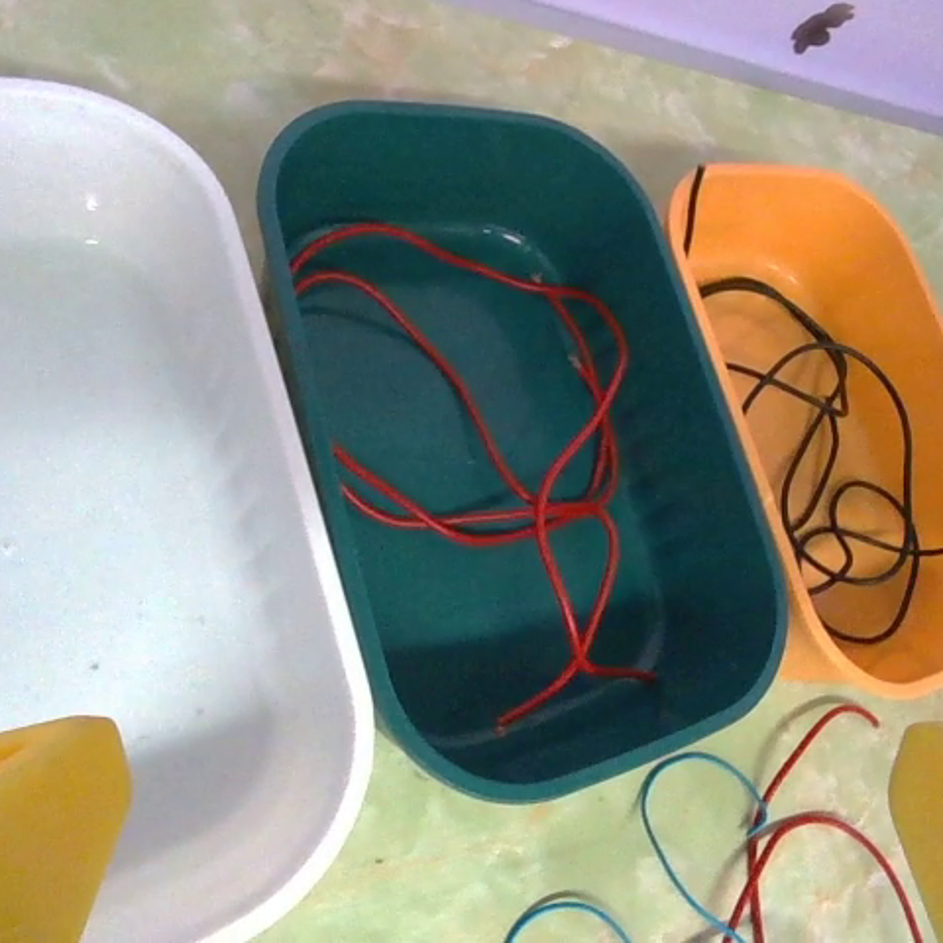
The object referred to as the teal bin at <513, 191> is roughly 24 cm long.
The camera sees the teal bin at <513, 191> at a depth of 34 cm.
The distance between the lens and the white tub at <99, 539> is 25 cm.
